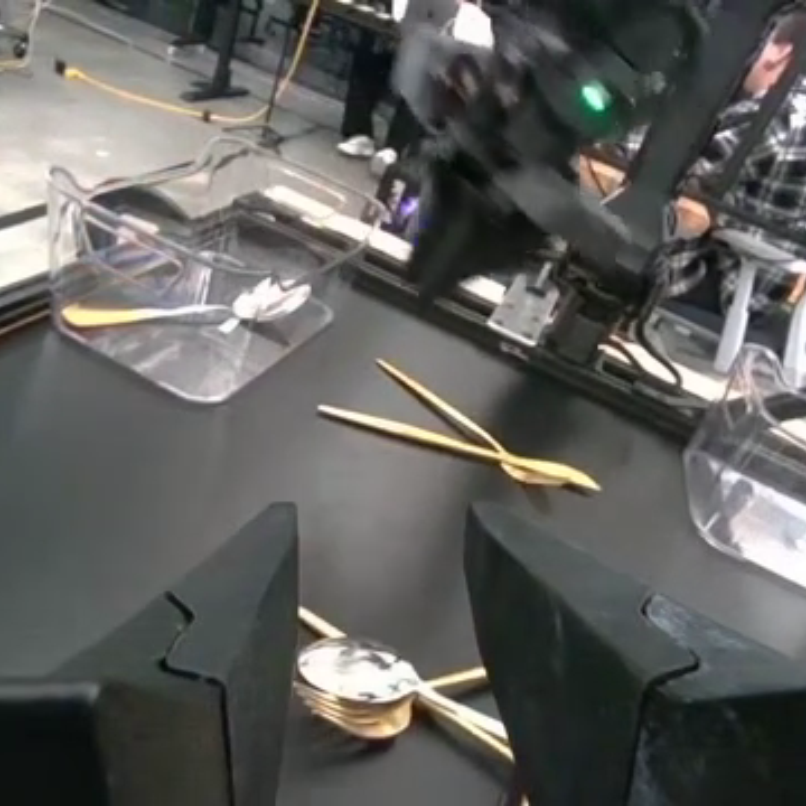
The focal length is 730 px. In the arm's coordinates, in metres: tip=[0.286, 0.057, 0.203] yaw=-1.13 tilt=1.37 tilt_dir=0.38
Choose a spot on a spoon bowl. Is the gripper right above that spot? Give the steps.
Spoon bowl: pixel (357, 677)
Where the gripper would land: below the picture
Offset right in the picture: about 0.069 m
Offset up in the picture: about 0.133 m
Picture right, in the arm's axes = (cos(yaw), sin(yaw)) = (cos(-1.13), sin(-1.13)) = (0.427, -0.904)
Picture up, in the arm's axes = (-sin(yaw), cos(yaw)) = (0.904, 0.427)
Move = offset right * picture right + offset up * picture up = 0.069 * (0.427, -0.904) + 0.133 * (0.904, 0.427) = (0.150, -0.006) m
Target = tip + move = (0.286, 0.057) + (0.150, -0.006) = (0.436, 0.051) m
Length of the move = sqrt(0.150^2 + (-0.006)^2) = 0.150 m
Lined up (within 0.02 m)? 0.150 >= 0.02, so no
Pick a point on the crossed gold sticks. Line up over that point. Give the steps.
Crossed gold sticks: pixel (507, 460)
Where the gripper would land: below the picture
Offset right in the picture: about 0.197 m
Offset up in the picture: about 0.355 m
Picture right, in the arm's axes = (cos(yaw), sin(yaw)) = (cos(-1.13), sin(-1.13)) = (0.427, -0.904)
Picture up, in the arm's axes = (-sin(yaw), cos(yaw)) = (0.904, 0.427)
Move = offset right * picture right + offset up * picture up = 0.197 * (0.427, -0.904) + 0.355 * (0.904, 0.427) = (0.405, -0.027) m
Target = tip + move = (0.286, 0.057) + (0.405, -0.027) = (0.691, 0.030) m
Length of the move = sqrt(0.405^2 + (-0.027)^2) = 0.406 m
Lined up already (within 0.02 m)? 0.406 >= 0.02, so no
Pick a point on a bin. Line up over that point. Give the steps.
Bin: pixel (191, 303)
Where the gripper would land: below the picture
Offset right in the picture: about -0.055 m
Offset up in the picture: about 0.372 m
Picture right, in the arm's axes = (cos(yaw), sin(yaw)) = (cos(-1.13), sin(-1.13)) = (0.427, -0.904)
Picture up, in the arm's axes = (-sin(yaw), cos(yaw)) = (0.904, 0.427)
Move = offset right * picture right + offset up * picture up = -0.055 * (0.427, -0.904) + 0.372 * (0.904, 0.427) = (0.313, 0.209) m
Target = tip + move = (0.286, 0.057) + (0.313, 0.209) = (0.599, 0.266) m
Length of the move = sqrt(0.313^2 + 0.209^2) = 0.376 m
Lined up already (within 0.02 m)? 0.376 >= 0.02, so no
